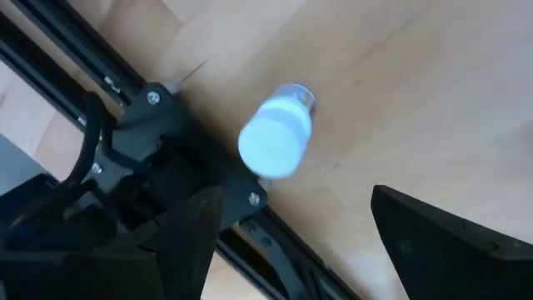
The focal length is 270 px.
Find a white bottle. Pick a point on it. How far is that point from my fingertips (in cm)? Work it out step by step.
Where the fingertips would meet: at (293, 199), depth ≈ 11.0 cm
White bottle: at (275, 137), depth ≈ 13.5 cm
Forward = object depth - fingertip depth = 13.5 - 11.0 = 2.5 cm
Right of the fingertips ≈ -0.7 cm
Down from the fingertips ≈ -2.7 cm
Straight-line distance = √(forward² + right² + down²) = √(2.5² + (-0.7)² + (-2.7)²) = 3.7 cm
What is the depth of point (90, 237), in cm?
12.7
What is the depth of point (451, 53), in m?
0.152
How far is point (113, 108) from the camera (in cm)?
22.6
